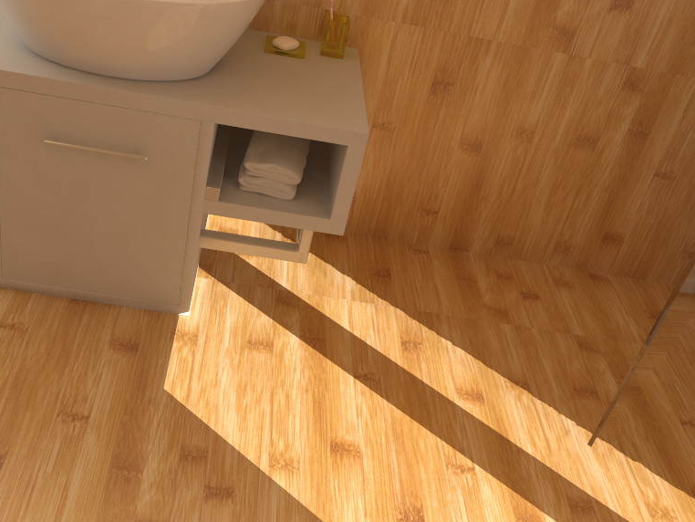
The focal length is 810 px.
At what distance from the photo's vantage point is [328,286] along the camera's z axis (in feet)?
7.27

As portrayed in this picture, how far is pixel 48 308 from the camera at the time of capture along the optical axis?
190cm

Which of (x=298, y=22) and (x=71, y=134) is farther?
(x=298, y=22)

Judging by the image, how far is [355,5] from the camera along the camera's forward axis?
2060 millimetres

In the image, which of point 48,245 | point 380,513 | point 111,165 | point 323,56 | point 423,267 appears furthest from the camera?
point 423,267

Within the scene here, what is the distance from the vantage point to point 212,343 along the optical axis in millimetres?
1927

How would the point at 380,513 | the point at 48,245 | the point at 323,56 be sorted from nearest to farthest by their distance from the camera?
the point at 380,513 → the point at 48,245 → the point at 323,56

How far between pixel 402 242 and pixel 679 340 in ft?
2.75

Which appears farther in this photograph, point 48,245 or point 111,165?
point 48,245

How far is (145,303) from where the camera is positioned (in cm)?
196

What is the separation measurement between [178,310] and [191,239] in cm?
22

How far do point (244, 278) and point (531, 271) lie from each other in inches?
35.4

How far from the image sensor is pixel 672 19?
2.12m

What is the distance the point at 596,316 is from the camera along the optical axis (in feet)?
7.81

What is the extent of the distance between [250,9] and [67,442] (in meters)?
0.96

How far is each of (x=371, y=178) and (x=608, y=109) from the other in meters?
0.68

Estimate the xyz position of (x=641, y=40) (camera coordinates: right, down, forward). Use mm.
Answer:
(764, -574, 2147)

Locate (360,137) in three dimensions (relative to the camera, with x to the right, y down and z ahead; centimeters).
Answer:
(3, -26, 172)

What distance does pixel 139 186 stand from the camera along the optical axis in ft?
5.81

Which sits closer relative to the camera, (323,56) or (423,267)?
(323,56)

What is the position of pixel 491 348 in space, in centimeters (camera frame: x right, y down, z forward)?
(38, 23, 215)

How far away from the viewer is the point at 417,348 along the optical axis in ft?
6.83

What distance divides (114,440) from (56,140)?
640mm
